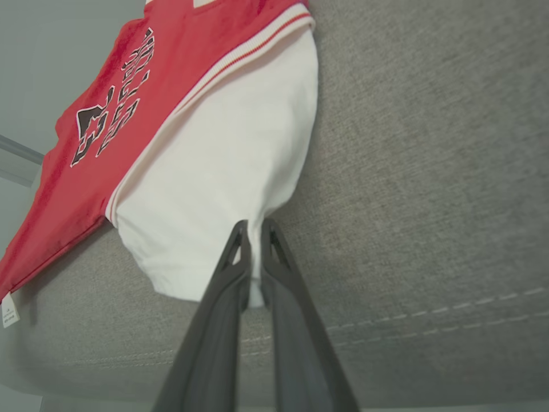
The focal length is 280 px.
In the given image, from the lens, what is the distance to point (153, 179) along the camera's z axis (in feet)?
0.500

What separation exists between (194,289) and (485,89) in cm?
12.9

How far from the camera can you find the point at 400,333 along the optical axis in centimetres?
9.1

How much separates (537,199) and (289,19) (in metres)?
0.114

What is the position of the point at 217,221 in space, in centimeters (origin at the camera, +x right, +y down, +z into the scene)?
(-2.5, 0.7, 12.3)

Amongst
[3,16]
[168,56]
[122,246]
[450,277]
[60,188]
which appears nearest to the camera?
[450,277]

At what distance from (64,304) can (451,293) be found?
27.8cm

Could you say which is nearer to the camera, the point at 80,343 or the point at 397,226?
the point at 397,226

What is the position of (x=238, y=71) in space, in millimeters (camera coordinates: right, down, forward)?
(-18, -66, 136)

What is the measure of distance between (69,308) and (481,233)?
280 millimetres

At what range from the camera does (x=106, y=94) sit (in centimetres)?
30.4

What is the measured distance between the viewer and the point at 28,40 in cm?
62.2

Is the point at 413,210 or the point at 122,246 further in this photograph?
the point at 122,246

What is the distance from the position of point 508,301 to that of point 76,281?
0.270m

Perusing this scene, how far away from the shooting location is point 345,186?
10.8cm

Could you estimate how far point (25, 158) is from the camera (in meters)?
0.900

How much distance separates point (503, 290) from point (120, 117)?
26.8 centimetres

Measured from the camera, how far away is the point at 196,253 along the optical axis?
0.417 feet

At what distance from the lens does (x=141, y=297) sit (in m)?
0.167

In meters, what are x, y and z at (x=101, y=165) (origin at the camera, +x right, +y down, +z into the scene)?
(-0.144, -0.034, 0.221)

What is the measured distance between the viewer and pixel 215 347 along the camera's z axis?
0.199 ft

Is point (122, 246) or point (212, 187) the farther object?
point (122, 246)

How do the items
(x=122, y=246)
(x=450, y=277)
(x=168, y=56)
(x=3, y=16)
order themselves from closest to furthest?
1. (x=450, y=277)
2. (x=122, y=246)
3. (x=168, y=56)
4. (x=3, y=16)
